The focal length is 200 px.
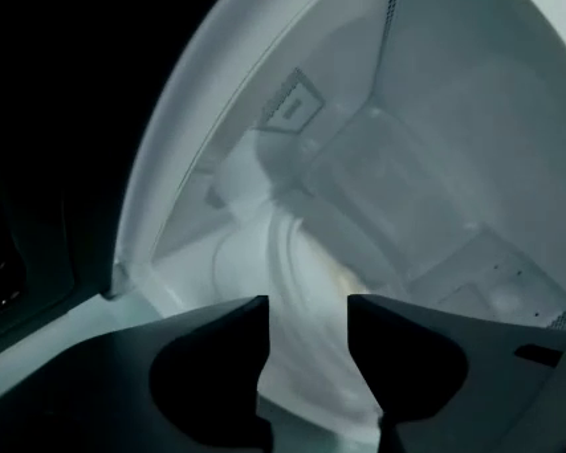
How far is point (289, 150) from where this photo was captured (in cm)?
23.0

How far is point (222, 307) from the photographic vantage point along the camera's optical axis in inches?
3.42

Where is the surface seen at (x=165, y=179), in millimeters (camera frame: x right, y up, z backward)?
(-43, 16, -67)

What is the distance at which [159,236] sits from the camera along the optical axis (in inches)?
3.47

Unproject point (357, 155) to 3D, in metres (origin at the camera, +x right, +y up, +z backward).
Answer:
(0.111, 0.106, -0.273)

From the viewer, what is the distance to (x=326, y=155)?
0.288 metres

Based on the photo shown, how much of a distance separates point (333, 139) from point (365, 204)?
0.378 ft

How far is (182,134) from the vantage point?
0.187ft

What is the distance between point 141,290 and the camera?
0.365ft

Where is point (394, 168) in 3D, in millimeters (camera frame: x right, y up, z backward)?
(166, 84, -261)

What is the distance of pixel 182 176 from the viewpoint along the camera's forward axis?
67mm

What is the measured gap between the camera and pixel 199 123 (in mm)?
55

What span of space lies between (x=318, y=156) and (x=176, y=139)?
0.263 m

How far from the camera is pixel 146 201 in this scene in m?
0.074

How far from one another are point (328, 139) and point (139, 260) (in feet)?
0.866

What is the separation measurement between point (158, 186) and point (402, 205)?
12.48 inches
